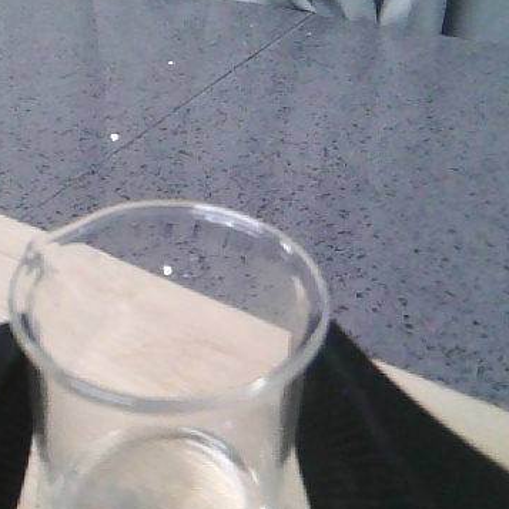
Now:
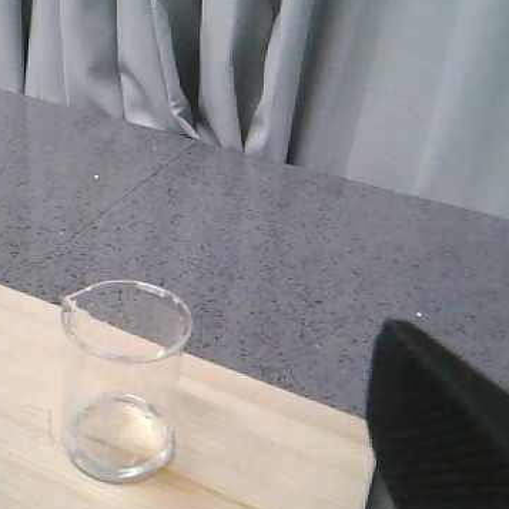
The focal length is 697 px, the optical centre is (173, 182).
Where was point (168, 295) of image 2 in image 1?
[270, 235]
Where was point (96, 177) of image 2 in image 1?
[170, 63]
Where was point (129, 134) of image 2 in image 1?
[218, 11]
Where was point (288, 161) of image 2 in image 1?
[445, 32]
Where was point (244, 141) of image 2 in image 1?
[379, 8]
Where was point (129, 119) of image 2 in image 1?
out of view
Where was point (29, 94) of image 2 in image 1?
out of view
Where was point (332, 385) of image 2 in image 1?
out of view
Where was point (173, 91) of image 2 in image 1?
out of view
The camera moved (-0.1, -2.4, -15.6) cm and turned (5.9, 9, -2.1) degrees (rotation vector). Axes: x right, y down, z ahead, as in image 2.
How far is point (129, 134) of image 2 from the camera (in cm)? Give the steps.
Match in image 1: (218, 11)
Lens distortion: small
With the camera's turn undone = (218, 11) rotated by (-5.9, -9, 2.1) degrees = (113, 85)
Shift in y = 85 - 134 = -49 px
Pixels from centre = 85 - 182 = -97 px
Depth = (focal length * move down - pixels from centre * move ahead) / shift = (697 * (-2.4) - (-97) * (-15.6)) / (-49) = (-1672.8 - 1513.2) / (-49) = -3186 / (-49) = 65.0 cm
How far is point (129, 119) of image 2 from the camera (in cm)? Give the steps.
Match in image 1: out of view, so can't triangulate
Depth by eye ≈ 69.6 cm
